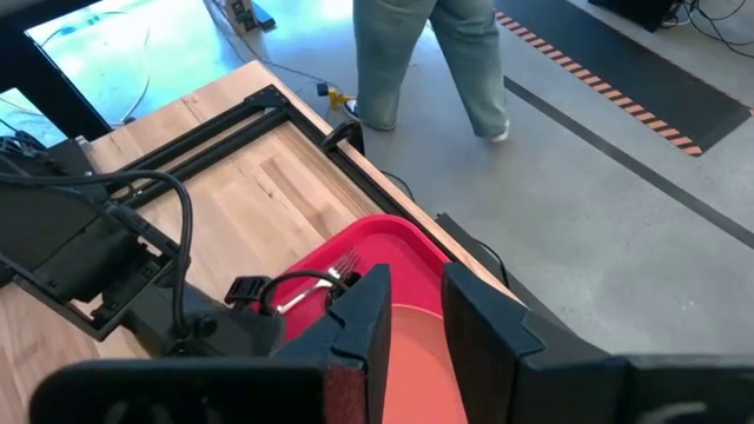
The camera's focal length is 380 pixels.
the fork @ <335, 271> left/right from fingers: 3.1 in to the left
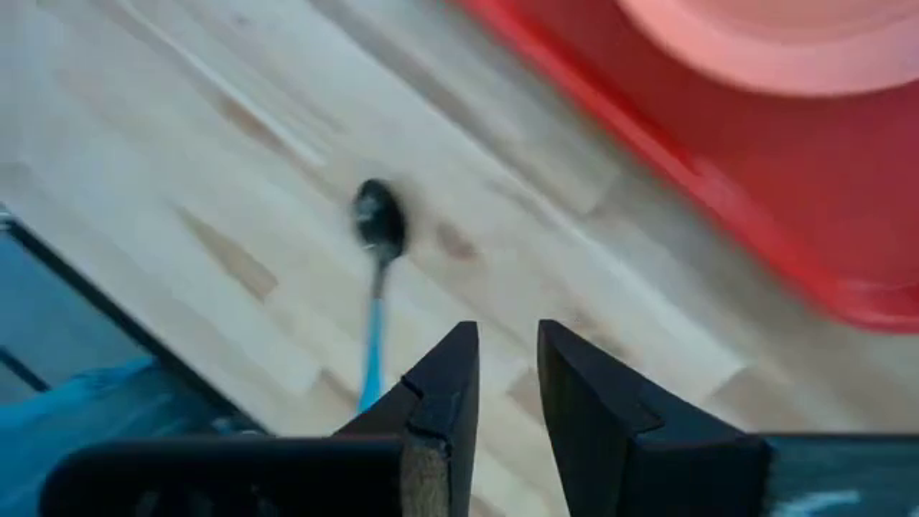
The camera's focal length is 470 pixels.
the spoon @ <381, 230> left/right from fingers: 2.8 in to the left
